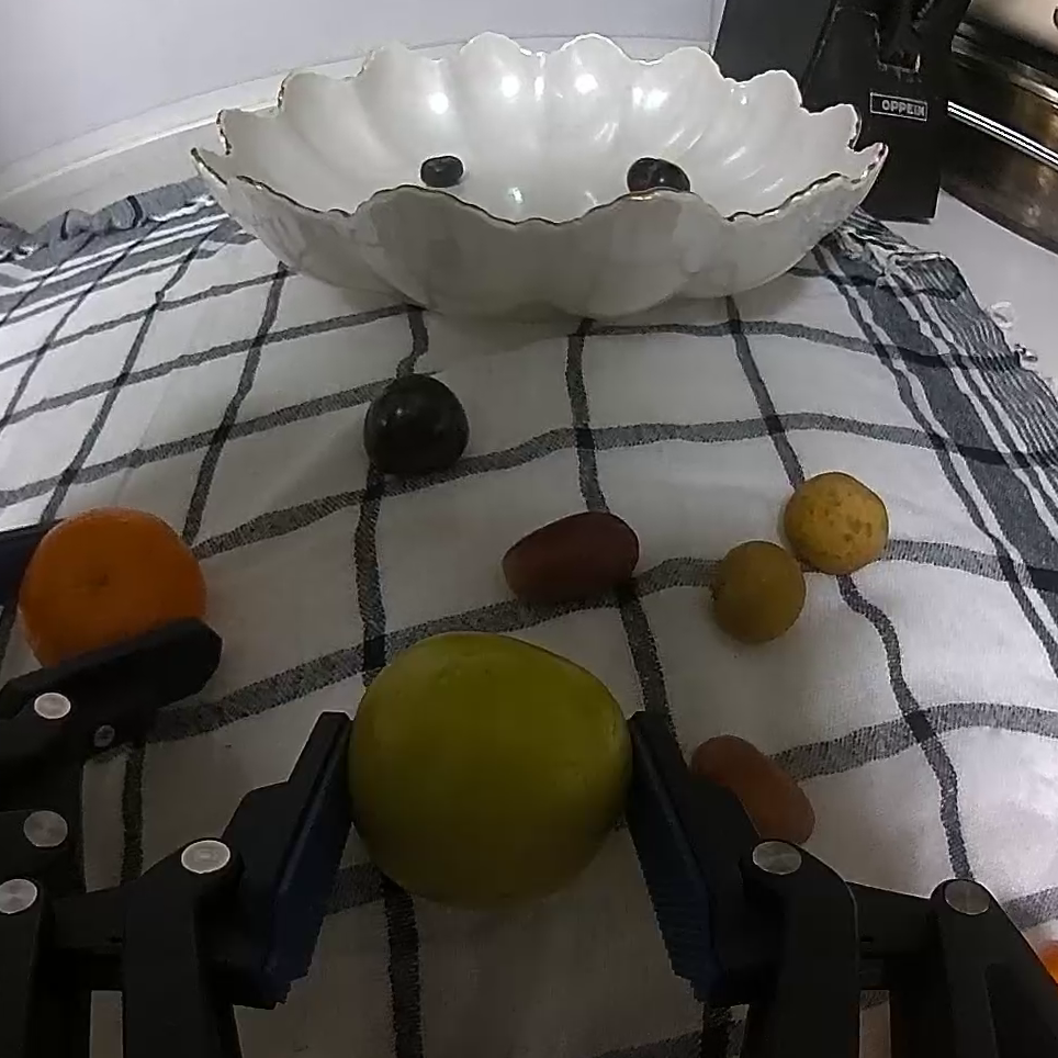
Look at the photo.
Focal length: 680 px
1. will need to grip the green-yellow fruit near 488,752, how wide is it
44 mm
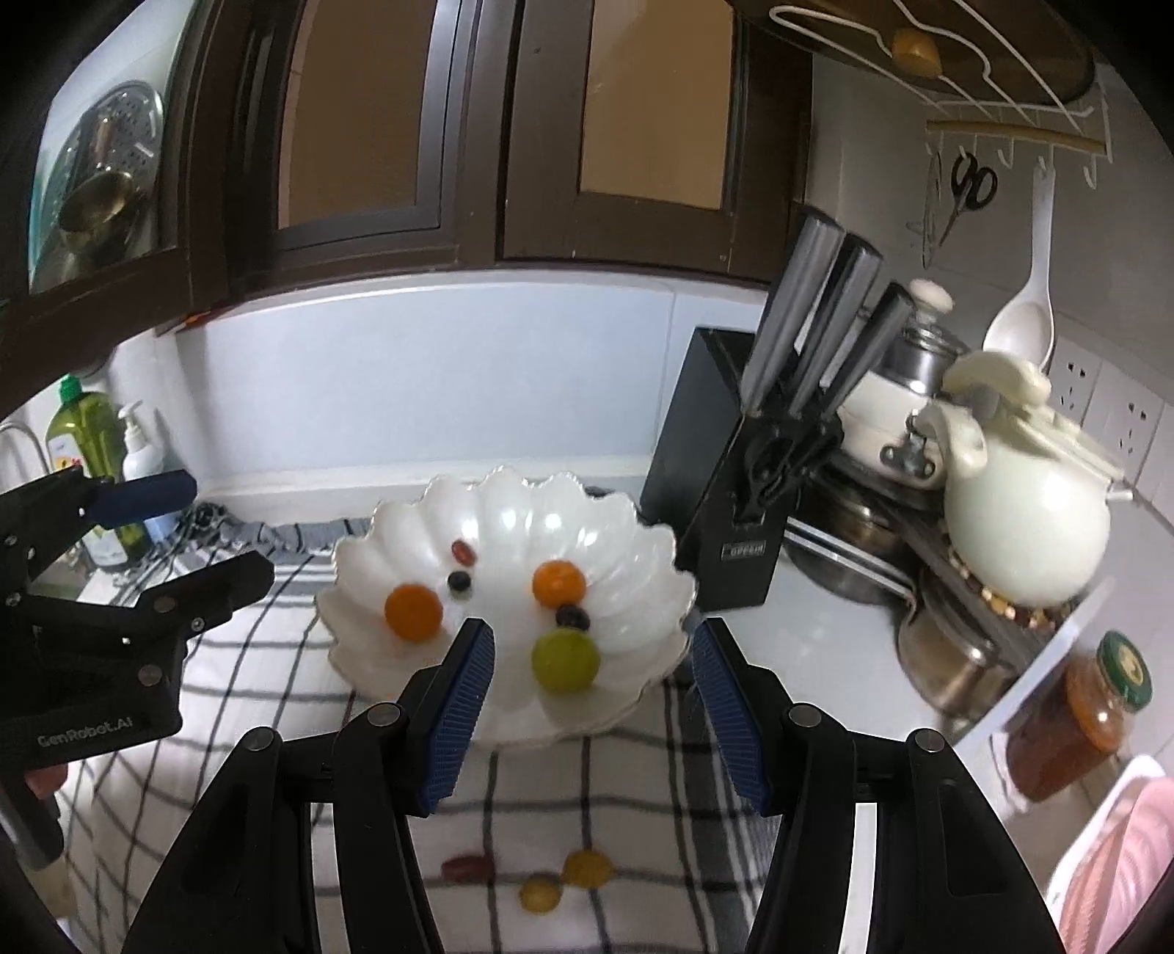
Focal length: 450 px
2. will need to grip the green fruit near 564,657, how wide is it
46 mm
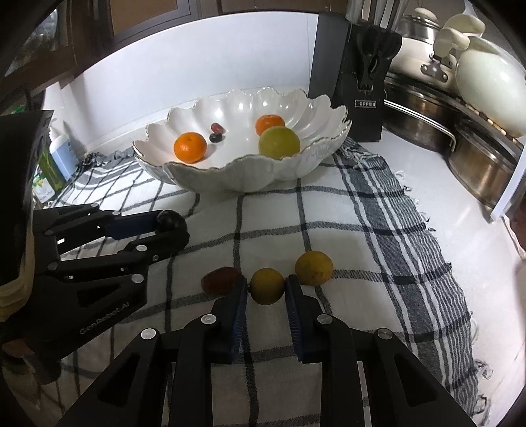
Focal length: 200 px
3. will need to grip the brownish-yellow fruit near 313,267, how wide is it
28 mm
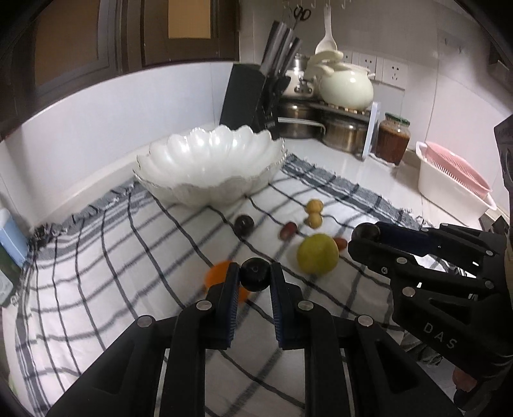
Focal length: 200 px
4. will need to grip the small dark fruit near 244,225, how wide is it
26 mm
